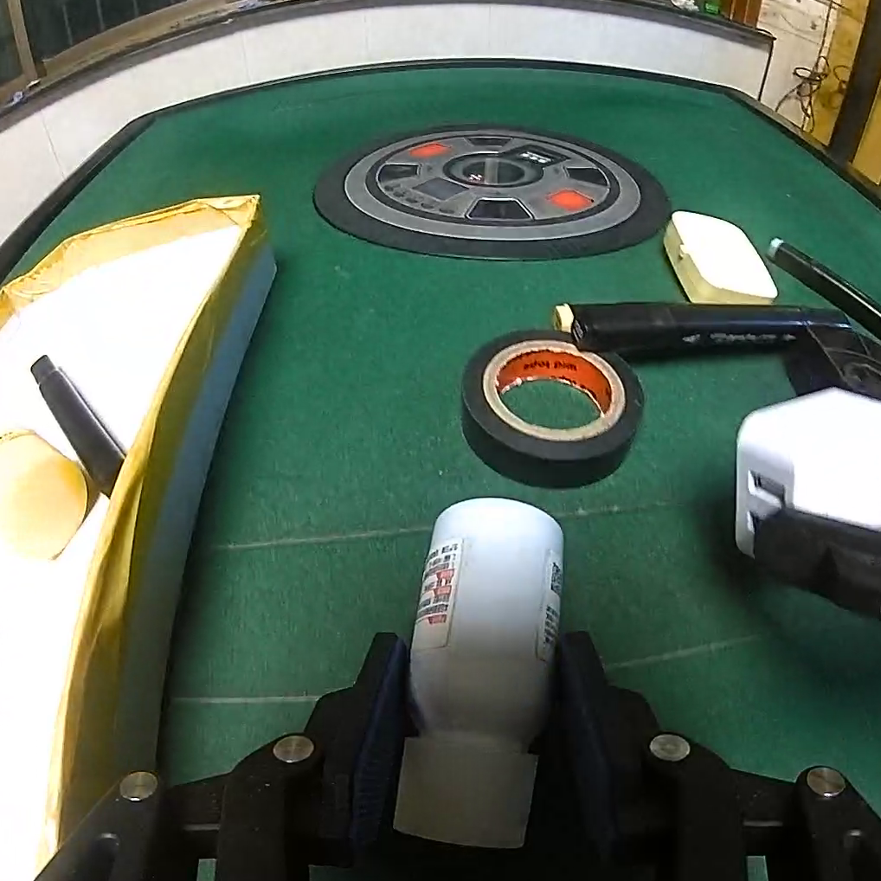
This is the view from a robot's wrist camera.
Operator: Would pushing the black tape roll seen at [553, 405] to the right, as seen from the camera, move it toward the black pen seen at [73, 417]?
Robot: no
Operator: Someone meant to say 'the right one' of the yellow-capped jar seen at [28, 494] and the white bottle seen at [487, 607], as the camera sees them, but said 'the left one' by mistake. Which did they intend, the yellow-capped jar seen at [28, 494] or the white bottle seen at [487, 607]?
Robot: the white bottle
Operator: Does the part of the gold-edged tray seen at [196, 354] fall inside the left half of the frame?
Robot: yes
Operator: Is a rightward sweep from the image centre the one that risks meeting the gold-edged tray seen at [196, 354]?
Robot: no
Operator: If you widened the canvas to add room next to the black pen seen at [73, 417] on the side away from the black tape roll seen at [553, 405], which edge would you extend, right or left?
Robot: left
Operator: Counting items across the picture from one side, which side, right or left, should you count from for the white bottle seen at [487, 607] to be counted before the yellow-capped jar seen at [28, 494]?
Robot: right
